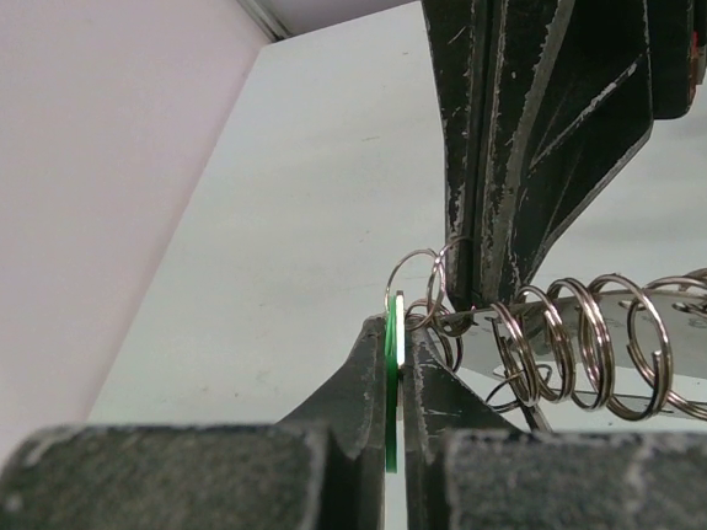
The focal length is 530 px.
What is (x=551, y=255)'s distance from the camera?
1.472 ft

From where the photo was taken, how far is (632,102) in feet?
0.46

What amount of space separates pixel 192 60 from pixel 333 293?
1.579ft

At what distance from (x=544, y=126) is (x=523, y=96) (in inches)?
0.71

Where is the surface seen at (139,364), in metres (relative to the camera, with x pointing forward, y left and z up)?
(0.697, 0.269, -0.126)

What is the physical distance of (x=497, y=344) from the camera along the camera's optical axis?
126mm

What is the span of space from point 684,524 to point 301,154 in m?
0.71

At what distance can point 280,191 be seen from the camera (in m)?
0.70

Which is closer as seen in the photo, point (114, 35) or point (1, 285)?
point (1, 285)

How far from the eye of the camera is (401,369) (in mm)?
105

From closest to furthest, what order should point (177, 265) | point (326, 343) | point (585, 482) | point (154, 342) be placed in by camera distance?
point (585, 482), point (326, 343), point (154, 342), point (177, 265)

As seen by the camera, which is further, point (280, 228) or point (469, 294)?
point (280, 228)

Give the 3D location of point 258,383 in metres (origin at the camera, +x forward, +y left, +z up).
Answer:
(0.571, 0.098, -0.125)

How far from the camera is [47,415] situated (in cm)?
67.7

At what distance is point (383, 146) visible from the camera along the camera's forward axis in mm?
636

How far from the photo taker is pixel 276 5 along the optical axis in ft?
3.00

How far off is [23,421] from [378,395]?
706 millimetres

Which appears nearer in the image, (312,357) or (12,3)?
(312,357)

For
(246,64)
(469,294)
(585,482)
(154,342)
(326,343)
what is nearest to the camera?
(585,482)

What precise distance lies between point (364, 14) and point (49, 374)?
2.268 ft

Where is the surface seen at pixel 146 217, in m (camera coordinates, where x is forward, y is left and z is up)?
(0.773, 0.288, 0.067)

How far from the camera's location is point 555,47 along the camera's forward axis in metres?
0.11

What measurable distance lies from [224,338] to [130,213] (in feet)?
0.83
